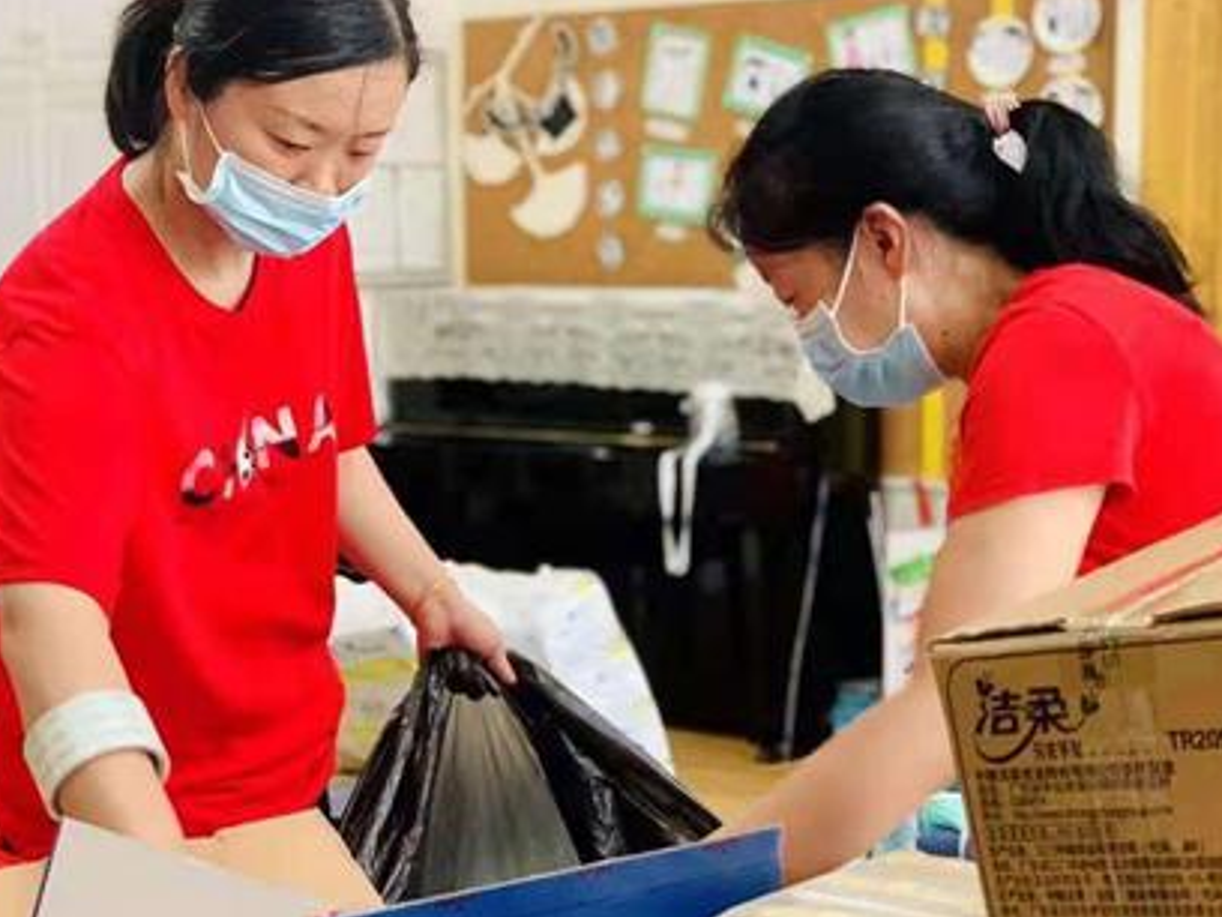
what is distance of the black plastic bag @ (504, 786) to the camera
3.04 m

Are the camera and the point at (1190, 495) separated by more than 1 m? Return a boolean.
true

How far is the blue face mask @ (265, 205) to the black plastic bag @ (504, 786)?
0.59 m

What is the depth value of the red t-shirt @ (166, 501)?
2.76 m

